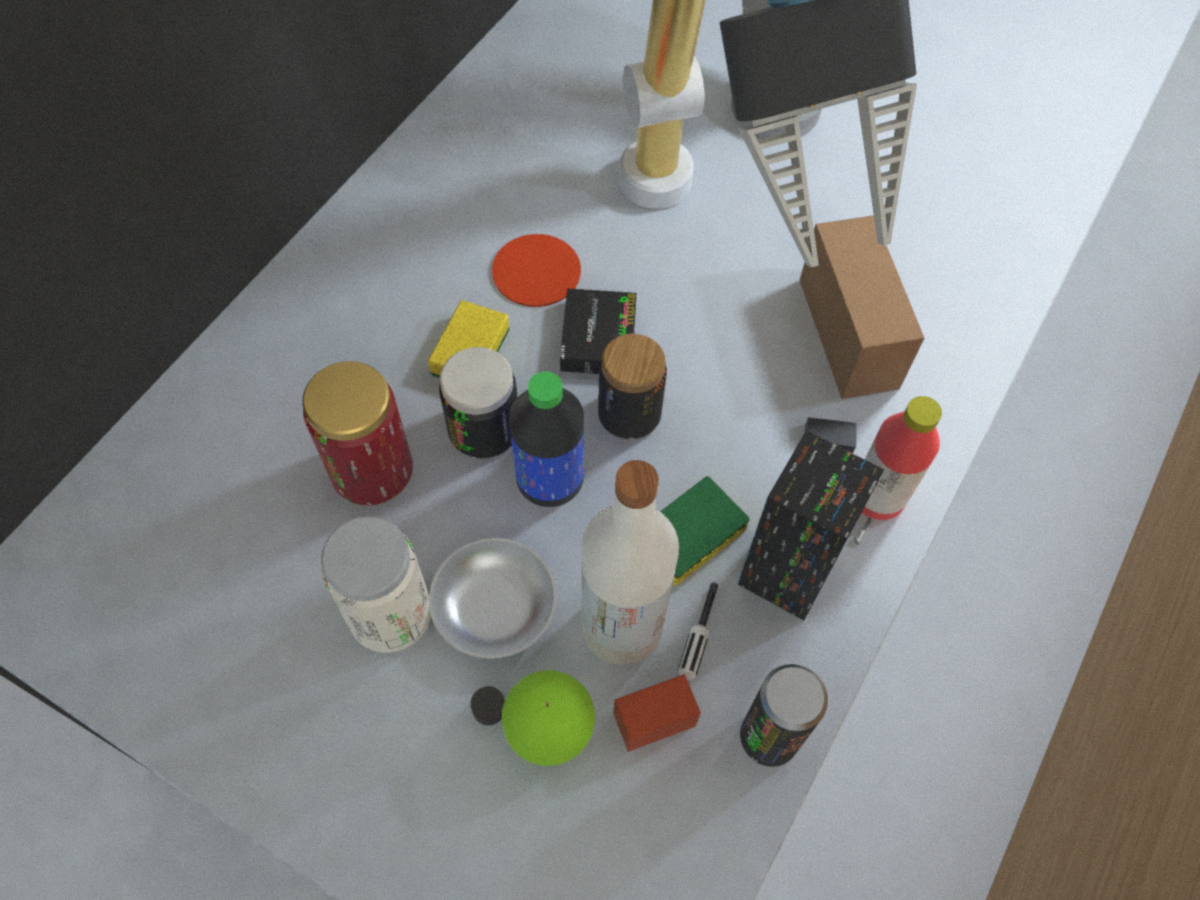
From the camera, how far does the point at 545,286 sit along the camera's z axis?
3.939ft

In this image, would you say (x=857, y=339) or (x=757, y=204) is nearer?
(x=857, y=339)

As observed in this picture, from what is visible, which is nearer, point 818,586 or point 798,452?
point 798,452

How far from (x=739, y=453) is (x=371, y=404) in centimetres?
37.5

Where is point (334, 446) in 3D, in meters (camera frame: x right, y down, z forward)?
(-0.234, -0.003, 0.965)

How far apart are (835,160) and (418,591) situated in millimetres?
732

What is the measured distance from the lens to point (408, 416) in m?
1.124

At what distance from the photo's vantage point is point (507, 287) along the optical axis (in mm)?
1199

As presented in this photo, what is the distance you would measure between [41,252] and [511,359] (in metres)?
0.451

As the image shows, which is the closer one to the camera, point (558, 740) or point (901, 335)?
point (558, 740)

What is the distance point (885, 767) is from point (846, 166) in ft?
2.835

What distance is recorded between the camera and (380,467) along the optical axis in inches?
39.89

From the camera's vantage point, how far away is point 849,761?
1.602 meters

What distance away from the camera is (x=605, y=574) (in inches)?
32.90

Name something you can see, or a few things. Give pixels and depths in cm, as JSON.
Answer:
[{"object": "sponge", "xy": [469, 333], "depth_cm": 114.1}, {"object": "bottle", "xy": [903, 456], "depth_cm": 97.1}]

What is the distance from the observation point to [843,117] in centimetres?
133.5

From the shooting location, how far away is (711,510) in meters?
1.049

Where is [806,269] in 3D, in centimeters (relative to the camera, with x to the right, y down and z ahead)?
(22.3, -19.5, 118.3)
